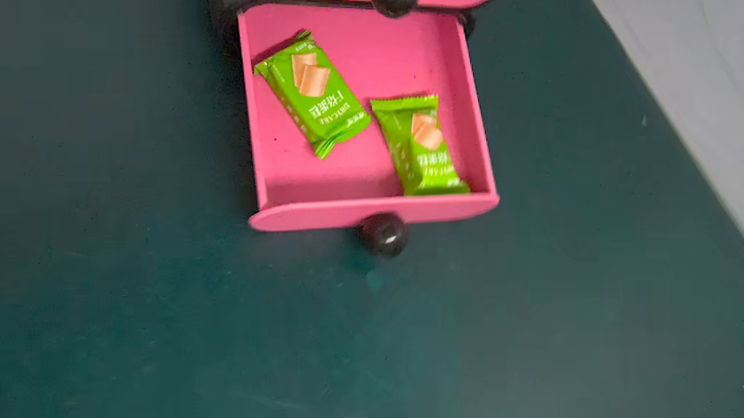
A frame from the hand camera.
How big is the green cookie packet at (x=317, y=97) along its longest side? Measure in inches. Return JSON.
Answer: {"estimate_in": 2.8}
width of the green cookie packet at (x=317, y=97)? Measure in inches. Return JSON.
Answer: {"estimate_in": 1.7}
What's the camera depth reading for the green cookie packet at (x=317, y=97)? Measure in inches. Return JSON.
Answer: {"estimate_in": 12.9}
